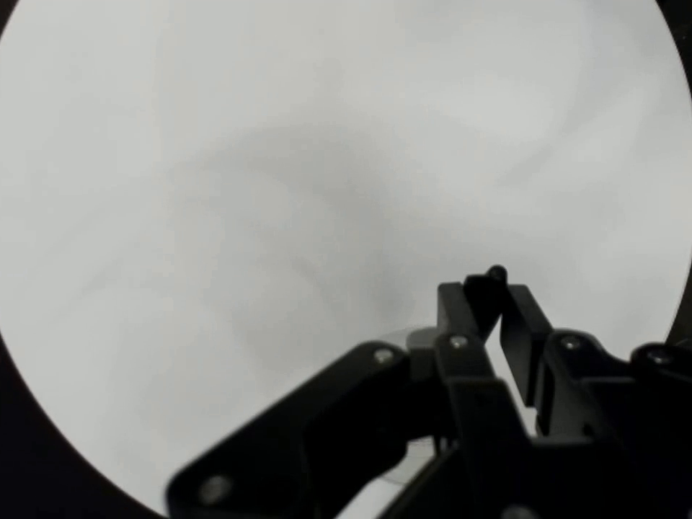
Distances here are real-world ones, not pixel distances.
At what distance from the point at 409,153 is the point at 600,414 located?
0.341m

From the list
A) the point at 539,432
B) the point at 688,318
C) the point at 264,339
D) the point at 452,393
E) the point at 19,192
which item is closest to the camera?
the point at 452,393

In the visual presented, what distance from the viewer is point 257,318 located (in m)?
0.441

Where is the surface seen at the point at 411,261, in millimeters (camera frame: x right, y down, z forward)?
(53, 1, 415)

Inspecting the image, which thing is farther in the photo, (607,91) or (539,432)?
(607,91)

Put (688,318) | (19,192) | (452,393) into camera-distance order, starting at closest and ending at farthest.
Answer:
(452,393) < (19,192) < (688,318)

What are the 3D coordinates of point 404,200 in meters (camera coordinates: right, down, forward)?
(0.046, -0.047, 0.415)

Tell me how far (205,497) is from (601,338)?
14.95 inches

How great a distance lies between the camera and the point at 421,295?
0.415 m

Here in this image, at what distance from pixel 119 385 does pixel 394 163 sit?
0.979 feet

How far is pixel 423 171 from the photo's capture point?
0.411 m

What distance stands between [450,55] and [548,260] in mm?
176

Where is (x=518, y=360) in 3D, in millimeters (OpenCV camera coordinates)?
(48, 28, 143)

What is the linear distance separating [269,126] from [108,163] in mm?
144

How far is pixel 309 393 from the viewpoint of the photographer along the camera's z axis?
107 millimetres

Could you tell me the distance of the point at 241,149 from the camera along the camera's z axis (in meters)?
0.441

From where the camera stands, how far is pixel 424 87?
16.14 inches

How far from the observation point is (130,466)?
18.45 inches

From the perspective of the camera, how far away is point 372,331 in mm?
424

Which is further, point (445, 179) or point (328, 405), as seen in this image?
point (445, 179)

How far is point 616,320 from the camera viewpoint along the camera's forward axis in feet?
1.279

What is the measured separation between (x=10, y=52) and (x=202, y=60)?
17.3 cm
